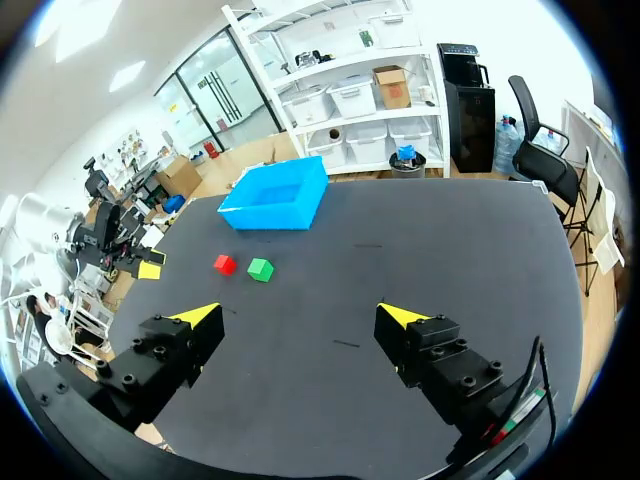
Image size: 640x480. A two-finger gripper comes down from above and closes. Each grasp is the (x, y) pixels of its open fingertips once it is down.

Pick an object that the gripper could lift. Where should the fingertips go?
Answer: [[213, 277], [242, 256]]

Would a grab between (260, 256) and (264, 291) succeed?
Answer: Yes

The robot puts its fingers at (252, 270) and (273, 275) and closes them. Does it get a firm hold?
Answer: Yes

